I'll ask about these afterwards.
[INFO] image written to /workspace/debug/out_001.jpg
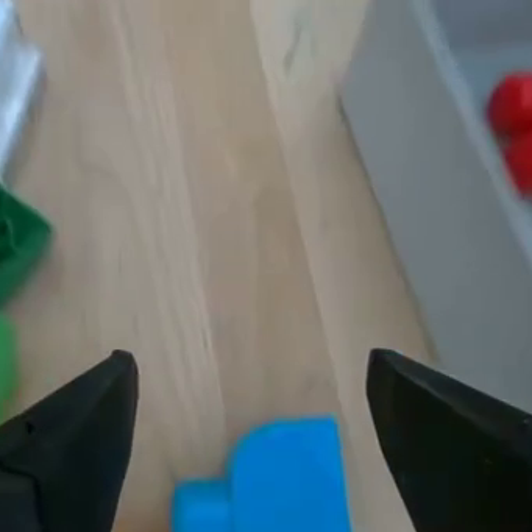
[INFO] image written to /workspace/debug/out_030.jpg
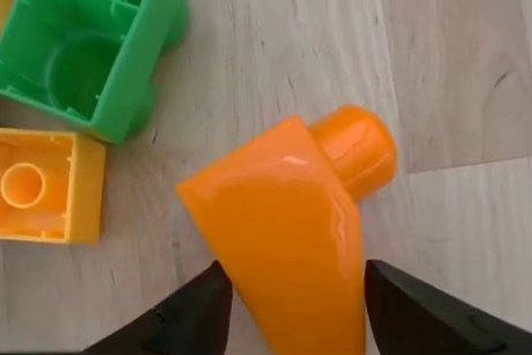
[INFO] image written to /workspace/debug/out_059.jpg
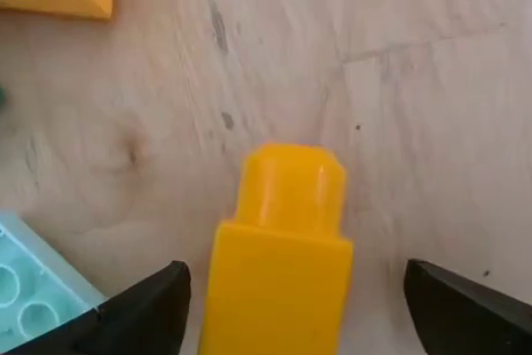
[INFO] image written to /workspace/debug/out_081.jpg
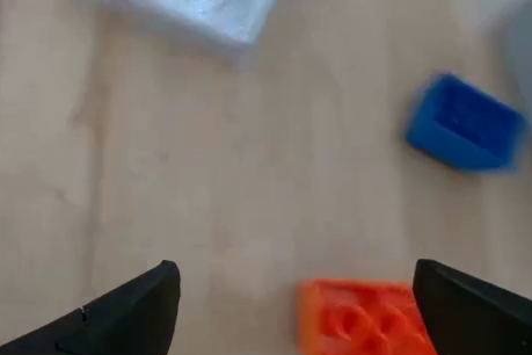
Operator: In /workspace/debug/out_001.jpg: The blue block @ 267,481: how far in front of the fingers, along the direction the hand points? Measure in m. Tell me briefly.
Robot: 0.032 metres or so.
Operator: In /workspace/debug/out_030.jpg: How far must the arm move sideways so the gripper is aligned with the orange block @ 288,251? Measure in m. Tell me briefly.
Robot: Something like 0.004 metres to the left.
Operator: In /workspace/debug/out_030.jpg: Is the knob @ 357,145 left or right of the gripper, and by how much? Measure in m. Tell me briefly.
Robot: 0.015 metres to the right or so.
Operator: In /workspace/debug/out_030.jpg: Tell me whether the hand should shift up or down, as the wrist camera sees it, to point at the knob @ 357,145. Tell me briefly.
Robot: Up, in the camera frame.
